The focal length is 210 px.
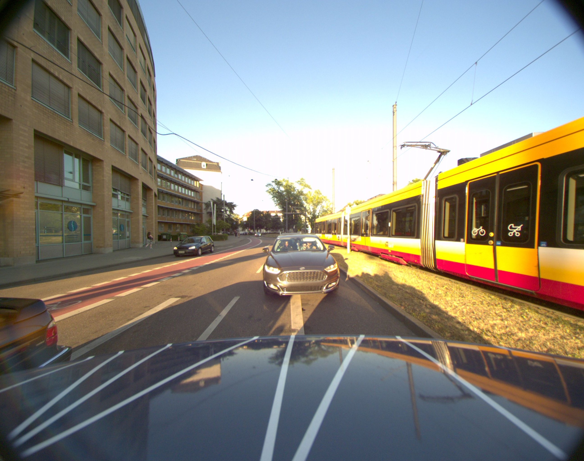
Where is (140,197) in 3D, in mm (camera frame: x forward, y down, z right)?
(20670, -3509, -15391)

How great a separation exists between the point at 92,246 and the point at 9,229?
5599 mm

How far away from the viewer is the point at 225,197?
5424 cm

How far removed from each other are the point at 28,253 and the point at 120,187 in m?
9.78

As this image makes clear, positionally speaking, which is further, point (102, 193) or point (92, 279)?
point (102, 193)

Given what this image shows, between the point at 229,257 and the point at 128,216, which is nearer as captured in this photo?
the point at 229,257

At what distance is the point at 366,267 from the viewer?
8.71m

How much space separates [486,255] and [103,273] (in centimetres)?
1431

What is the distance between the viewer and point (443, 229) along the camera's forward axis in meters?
6.08

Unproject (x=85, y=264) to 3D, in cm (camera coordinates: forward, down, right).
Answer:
(1118, 171, -1134)

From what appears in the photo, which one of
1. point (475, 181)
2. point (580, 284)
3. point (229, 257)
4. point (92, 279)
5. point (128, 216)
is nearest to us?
point (580, 284)

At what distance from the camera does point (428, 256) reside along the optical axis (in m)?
6.67

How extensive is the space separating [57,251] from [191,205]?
145ft

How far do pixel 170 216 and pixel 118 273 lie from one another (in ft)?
132

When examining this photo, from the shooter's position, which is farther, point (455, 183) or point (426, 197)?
point (426, 197)

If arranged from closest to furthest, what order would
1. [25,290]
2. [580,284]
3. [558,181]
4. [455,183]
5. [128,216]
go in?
[580,284] → [558,181] → [455,183] → [25,290] → [128,216]

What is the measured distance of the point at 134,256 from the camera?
14.5 m

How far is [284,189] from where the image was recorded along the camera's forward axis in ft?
238

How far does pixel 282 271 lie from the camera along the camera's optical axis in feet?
14.6

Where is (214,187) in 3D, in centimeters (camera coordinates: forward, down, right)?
(6323, -1396, -2413)

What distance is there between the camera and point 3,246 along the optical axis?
9.42m

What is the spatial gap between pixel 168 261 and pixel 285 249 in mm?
10490

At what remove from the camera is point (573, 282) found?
315cm
